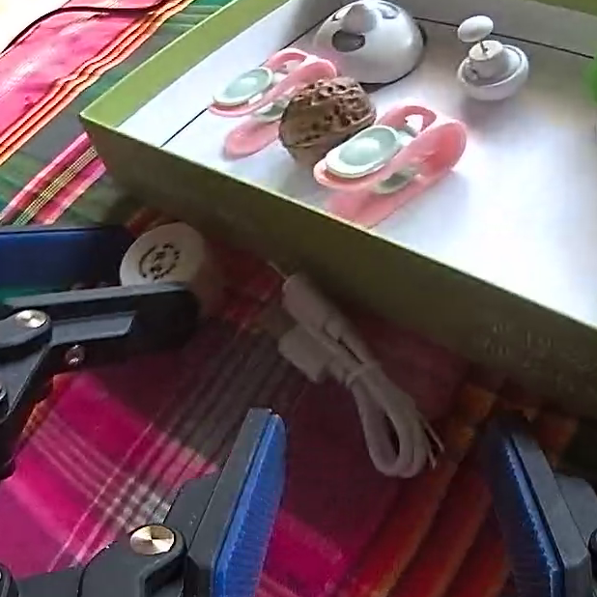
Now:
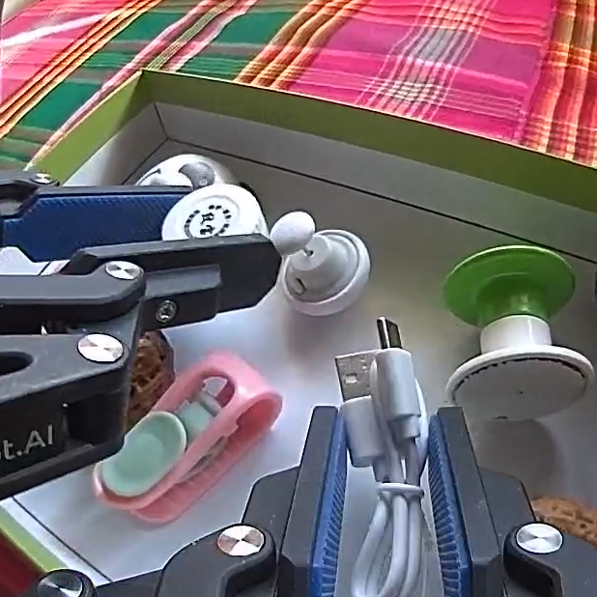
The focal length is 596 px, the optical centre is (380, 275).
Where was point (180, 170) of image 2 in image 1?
[371, 5]
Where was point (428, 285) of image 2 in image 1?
[570, 92]
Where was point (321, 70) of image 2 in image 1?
out of view
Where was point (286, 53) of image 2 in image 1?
out of view
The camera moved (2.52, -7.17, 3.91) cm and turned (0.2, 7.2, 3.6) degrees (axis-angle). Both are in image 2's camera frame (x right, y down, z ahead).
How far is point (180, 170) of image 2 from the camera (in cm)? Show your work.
Match in image 1: (371, 5)
Lens distortion: too large to triangulate
Depth ~ 17.7 cm
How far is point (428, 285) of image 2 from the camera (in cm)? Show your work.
Match in image 1: (570, 92)
Lens distortion: too large to triangulate
Depth ~ 16.8 cm
